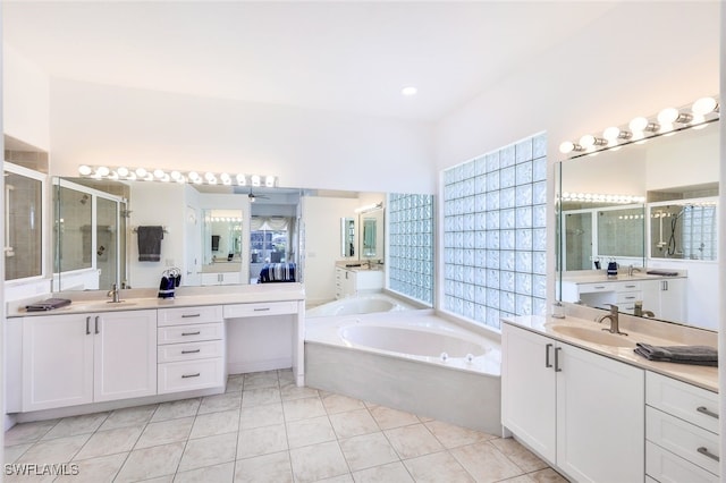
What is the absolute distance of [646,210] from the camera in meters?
1.97

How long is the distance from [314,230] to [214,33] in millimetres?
1954

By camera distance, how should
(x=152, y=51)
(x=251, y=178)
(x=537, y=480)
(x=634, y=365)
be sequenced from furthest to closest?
(x=251, y=178) → (x=152, y=51) → (x=537, y=480) → (x=634, y=365)

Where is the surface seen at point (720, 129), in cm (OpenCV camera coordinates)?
(70, -22, 67)

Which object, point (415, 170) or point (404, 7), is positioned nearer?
point (404, 7)

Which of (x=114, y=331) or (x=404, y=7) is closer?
(x=404, y=7)

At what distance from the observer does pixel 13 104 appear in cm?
248

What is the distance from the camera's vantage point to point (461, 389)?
2475mm

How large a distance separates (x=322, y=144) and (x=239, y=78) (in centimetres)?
99

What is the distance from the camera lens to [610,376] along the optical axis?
164 cm

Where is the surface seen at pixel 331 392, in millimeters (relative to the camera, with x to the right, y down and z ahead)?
(-273, 1328, 2984)

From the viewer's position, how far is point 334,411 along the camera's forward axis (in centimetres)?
268

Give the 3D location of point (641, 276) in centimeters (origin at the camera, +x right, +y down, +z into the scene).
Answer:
(166, 21, 202)

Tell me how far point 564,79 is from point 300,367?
3106 millimetres

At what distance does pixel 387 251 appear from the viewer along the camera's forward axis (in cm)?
416

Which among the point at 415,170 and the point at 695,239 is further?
the point at 415,170

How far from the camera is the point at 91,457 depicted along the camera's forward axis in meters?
2.13

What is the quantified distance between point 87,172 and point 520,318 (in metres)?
3.70

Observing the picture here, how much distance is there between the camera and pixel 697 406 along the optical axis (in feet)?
4.41

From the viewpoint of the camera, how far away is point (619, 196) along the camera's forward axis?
7.01ft

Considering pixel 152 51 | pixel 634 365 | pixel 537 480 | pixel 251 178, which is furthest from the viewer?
pixel 251 178

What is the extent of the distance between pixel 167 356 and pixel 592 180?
11.1ft

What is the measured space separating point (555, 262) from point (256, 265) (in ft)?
8.72
